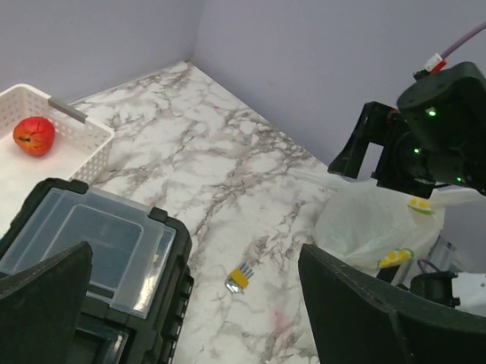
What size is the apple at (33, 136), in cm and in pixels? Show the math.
True span ≈ 6.7 cm
Edge pixels: (22, 148), (49, 121)
Apparent span = √((49 - 22)² + (148 - 121)²) = 38 px
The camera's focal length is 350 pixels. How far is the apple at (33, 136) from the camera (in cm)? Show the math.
Depth = focal length × true span / apparent span = 350 × 6.7 / 38 = 61.7 cm
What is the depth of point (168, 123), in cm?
79.2
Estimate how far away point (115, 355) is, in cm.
28.8
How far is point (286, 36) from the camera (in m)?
0.791
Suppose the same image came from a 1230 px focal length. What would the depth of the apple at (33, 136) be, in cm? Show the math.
Depth = focal length × true span / apparent span = 1230 × 6.7 / 38 = 216.9 cm
